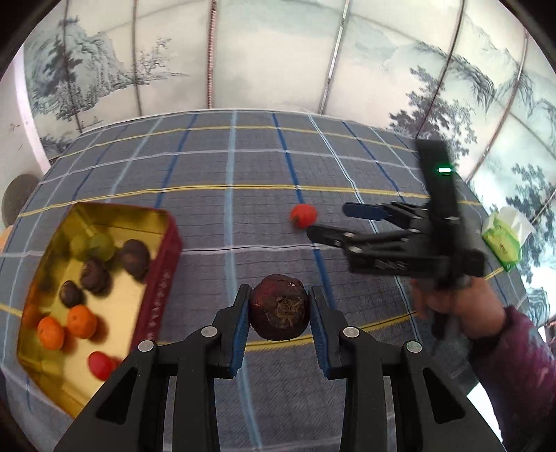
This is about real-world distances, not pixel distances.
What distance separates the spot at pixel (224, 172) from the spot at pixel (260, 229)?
12.8 centimetres
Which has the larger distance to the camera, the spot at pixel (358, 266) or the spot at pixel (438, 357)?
the spot at pixel (438, 357)
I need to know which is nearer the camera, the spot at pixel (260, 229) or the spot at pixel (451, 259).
the spot at pixel (451, 259)
